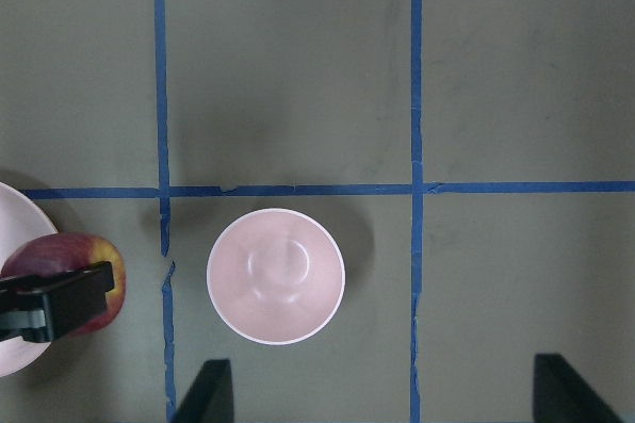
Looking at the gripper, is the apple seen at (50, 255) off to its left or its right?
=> left
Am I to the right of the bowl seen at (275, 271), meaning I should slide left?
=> yes
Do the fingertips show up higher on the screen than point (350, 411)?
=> yes
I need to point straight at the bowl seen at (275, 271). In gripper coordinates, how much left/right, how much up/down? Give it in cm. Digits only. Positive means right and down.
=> [-8.0, 5.2]
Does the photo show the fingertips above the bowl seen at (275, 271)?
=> no
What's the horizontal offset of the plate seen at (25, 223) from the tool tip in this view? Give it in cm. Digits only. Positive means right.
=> -31.9
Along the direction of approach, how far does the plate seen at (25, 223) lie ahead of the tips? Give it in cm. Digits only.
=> 30.9
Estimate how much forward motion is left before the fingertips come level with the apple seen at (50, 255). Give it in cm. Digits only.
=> 17.7
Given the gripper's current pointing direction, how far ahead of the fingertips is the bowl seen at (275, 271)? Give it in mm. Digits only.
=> 310
